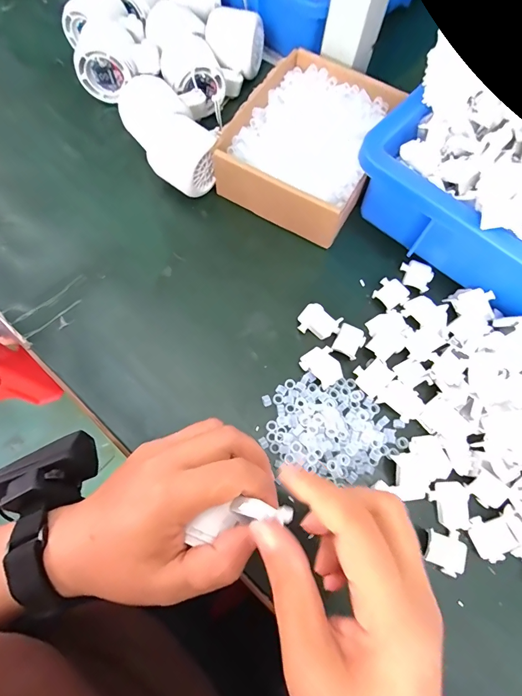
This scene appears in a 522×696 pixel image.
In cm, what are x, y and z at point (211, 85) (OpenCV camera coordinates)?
(-5.1, -27.5, 38.6)

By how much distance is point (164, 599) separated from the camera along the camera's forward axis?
0.643 feet

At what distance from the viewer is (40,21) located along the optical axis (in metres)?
0.452

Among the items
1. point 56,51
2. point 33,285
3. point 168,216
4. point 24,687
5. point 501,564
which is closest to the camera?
point 24,687

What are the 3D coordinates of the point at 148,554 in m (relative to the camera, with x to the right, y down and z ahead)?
(-0.060, 0.109, 0.195)

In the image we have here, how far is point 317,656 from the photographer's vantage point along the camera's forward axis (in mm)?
154

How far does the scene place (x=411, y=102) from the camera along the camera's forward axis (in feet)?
1.023

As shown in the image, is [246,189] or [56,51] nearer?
[246,189]

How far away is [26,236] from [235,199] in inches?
7.89

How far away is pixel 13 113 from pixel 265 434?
1.485 feet

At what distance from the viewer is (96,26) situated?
1.268 ft

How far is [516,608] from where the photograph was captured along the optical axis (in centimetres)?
26.2

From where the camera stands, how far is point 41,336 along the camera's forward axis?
1.006 ft

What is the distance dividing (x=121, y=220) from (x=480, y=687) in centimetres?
46.2

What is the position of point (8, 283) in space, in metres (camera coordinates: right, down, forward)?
(-0.221, -0.056, 0.322)

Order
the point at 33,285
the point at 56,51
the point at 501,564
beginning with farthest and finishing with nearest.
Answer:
the point at 56,51 → the point at 33,285 → the point at 501,564

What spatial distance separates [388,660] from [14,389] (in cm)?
101.8

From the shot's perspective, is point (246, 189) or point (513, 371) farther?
point (246, 189)

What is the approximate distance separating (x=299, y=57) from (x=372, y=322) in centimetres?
28.9

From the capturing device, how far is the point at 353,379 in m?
0.310

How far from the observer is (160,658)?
31.2 cm

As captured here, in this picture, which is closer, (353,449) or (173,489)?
(173,489)

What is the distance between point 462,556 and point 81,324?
13.76 inches
